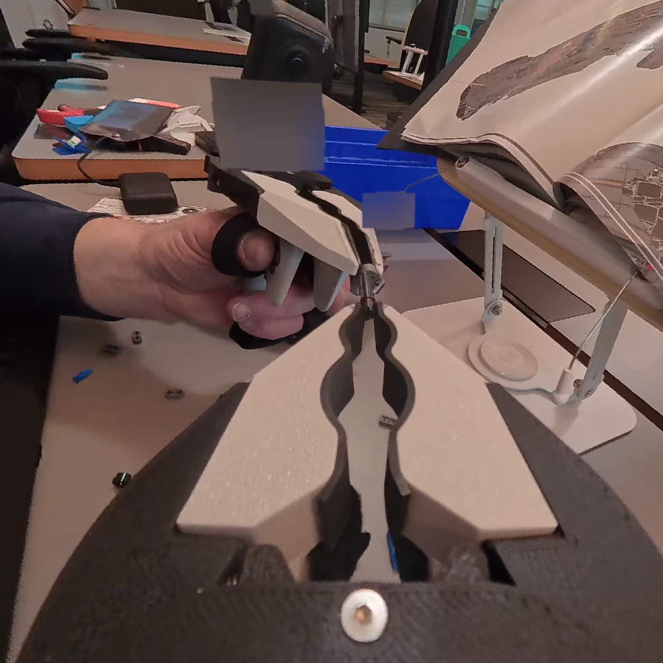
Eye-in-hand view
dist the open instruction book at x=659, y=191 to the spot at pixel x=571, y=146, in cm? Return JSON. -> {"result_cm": 8.1}
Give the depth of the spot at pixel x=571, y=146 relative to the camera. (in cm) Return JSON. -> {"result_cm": 25.8}
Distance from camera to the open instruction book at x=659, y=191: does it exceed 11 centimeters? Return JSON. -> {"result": true}
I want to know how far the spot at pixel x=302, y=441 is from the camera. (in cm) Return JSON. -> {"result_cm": 7.9}
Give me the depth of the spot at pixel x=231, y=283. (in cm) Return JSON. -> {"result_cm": 28.2}
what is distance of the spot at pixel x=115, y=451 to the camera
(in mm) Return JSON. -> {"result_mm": 303}
